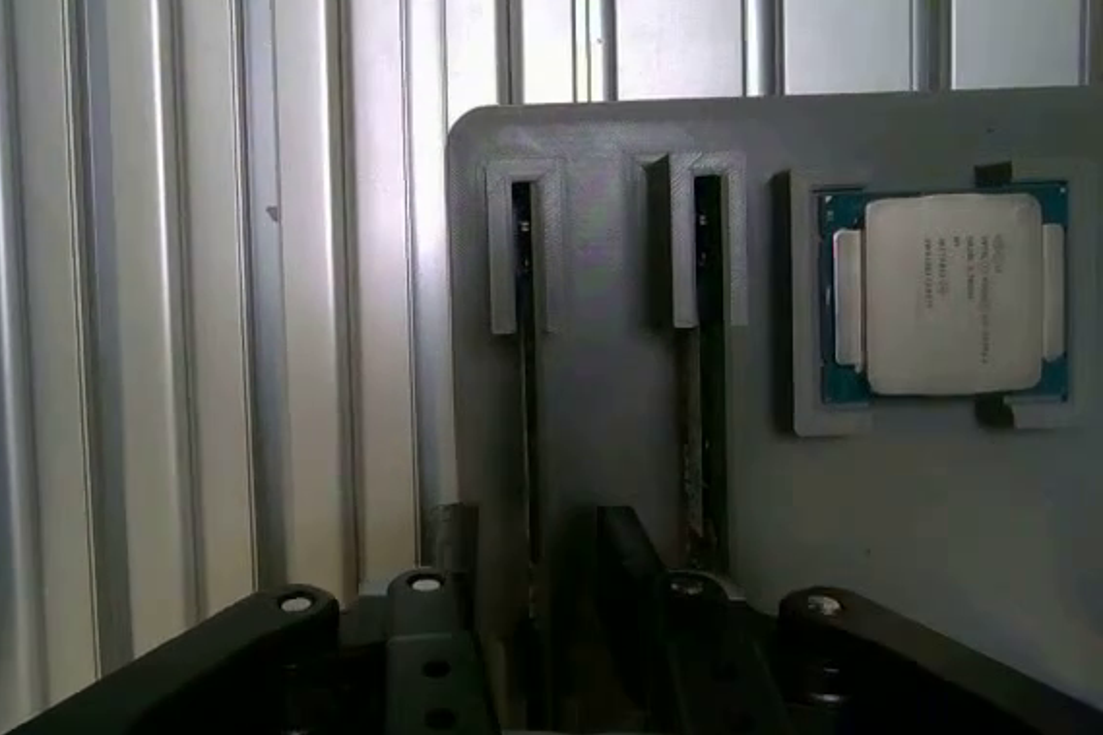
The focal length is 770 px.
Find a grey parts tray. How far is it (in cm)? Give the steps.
Location: (954, 511)
Endpoints: (775, 99), (775, 602)
Apparent size = 602 - 99 = 503 px
Actual size ≈ 11.6 cm
Distance from the camera = focal length · actual size / apparent size = 770 · 11.6 / 503 = 17.8 cm
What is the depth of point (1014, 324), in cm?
16.0
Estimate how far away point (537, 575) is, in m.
0.17
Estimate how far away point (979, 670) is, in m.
0.09
